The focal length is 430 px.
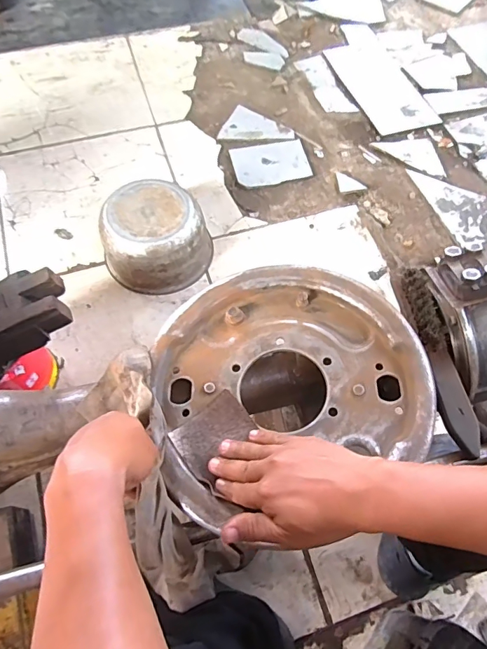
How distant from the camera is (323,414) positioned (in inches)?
16.73

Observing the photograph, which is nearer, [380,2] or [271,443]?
[271,443]

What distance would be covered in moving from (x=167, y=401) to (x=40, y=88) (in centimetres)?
113.5

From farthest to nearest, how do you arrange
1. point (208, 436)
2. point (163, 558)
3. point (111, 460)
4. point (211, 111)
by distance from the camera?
1. point (211, 111)
2. point (208, 436)
3. point (163, 558)
4. point (111, 460)

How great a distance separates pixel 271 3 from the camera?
1.440 metres

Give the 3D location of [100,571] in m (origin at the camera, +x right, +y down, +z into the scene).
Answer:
(-0.087, 0.152, 0.254)

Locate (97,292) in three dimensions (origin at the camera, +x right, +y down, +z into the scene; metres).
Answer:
(-0.308, -0.063, 0.939)

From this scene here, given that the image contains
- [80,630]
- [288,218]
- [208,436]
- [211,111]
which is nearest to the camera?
[80,630]

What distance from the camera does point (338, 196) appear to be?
3.493 feet

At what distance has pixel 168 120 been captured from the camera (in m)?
1.188

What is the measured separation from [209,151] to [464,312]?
0.860 metres

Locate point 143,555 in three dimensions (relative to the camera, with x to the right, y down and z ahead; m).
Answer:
(-0.092, 0.213, 0.380)

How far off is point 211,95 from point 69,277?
65.1 cm

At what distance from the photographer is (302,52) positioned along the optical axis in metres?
1.340

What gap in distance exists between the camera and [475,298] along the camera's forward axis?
0.456 metres

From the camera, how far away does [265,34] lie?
4.507 feet

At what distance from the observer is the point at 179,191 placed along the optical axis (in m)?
0.904

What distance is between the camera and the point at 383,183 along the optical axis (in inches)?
42.88

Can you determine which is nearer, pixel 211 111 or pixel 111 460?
pixel 111 460

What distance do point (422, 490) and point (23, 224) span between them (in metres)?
1.022

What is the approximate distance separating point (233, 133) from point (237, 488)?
3.297 ft

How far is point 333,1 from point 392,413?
1.537m

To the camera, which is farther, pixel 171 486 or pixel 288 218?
pixel 288 218
